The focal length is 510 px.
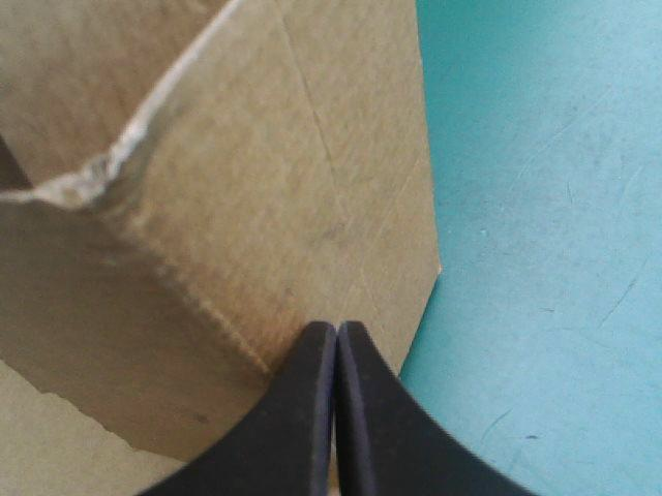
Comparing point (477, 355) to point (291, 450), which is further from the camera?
point (477, 355)

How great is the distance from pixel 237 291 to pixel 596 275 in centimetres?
19.7

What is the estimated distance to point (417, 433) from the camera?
7.5cm

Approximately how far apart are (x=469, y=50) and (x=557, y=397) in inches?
8.37

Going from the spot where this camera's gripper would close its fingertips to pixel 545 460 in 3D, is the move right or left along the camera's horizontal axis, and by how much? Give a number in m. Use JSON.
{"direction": "right", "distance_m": 0.084}

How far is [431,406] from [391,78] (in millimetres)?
149

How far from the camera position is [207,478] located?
6.1 centimetres

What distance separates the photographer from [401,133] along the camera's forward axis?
161 mm

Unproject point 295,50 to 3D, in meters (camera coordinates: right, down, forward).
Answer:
(-0.007, -0.033, 0.098)

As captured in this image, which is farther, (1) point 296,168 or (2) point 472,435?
(2) point 472,435

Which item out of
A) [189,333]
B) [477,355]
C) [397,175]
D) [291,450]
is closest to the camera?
[291,450]

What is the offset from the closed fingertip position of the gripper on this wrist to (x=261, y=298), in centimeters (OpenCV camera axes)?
(-1.6, -1.7, -1.7)

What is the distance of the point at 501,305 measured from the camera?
0.240 meters

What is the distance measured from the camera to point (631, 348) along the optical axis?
0.712ft

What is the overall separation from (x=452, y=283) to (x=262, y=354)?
159 mm

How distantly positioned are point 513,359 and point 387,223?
4.09 inches

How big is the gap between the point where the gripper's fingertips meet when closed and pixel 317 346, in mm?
21

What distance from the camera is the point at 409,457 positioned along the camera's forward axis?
2.68 inches

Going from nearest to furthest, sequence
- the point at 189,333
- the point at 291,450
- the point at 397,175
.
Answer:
the point at 291,450
the point at 189,333
the point at 397,175

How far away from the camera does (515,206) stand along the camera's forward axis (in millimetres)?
263

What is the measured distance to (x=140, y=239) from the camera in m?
0.075

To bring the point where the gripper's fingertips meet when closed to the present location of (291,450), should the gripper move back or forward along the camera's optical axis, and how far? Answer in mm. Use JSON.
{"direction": "back", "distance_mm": 53}

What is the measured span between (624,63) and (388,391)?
0.282 meters

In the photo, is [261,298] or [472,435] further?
[472,435]

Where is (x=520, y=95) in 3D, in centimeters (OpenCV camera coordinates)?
(11.0, -7.4, 29.7)

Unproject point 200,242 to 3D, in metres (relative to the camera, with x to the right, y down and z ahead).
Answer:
(-0.022, 0.003, 0.085)

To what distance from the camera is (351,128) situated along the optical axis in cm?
12.7
